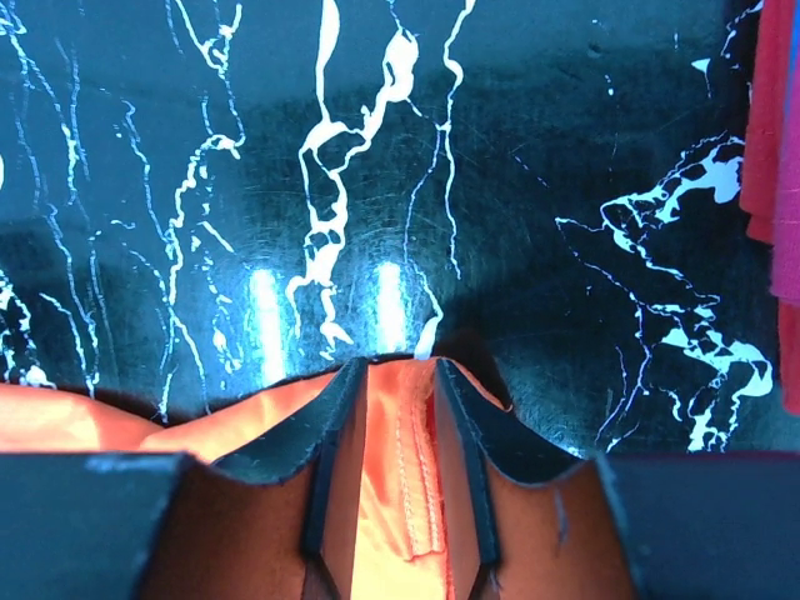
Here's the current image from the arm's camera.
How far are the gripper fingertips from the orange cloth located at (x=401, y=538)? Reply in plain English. Measured from the fingertips, the orange cloth located at (x=401, y=538) is 6.6 cm away.
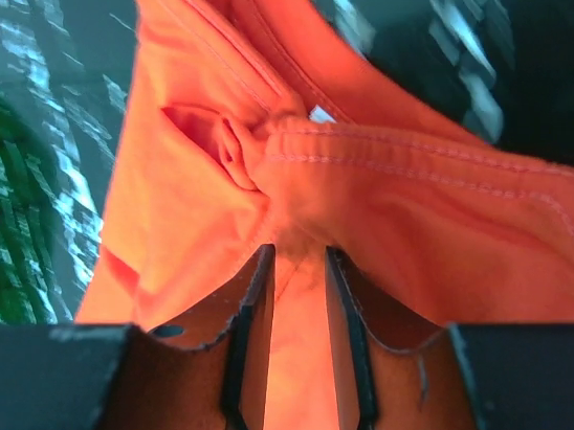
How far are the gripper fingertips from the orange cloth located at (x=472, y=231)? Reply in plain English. Measured from the fingertips, the orange cloth located at (x=472, y=231) is 6.1 cm away.
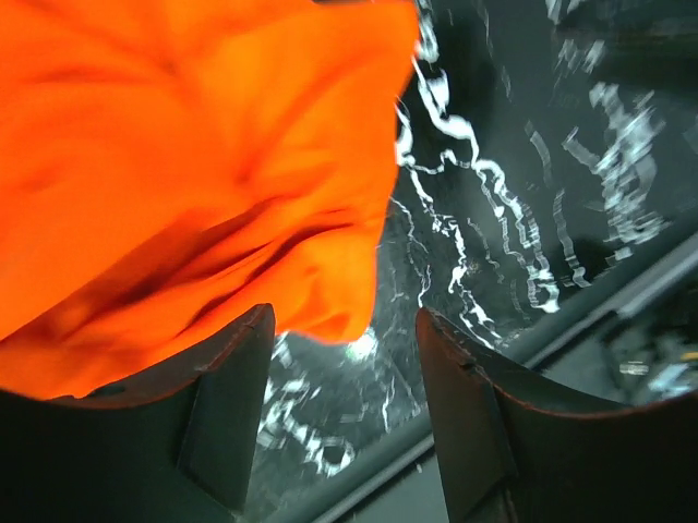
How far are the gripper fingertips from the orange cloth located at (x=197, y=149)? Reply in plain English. Measured from the fingertips, the orange cloth located at (x=197, y=149) is 13.1 cm away.
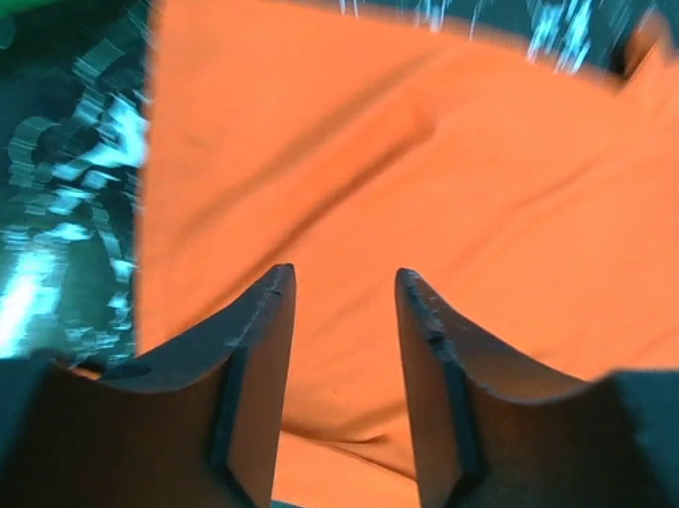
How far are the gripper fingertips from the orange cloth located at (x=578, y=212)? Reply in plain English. Measured from the fingertips, the orange cloth located at (x=578, y=212) is 32.5 cm away.
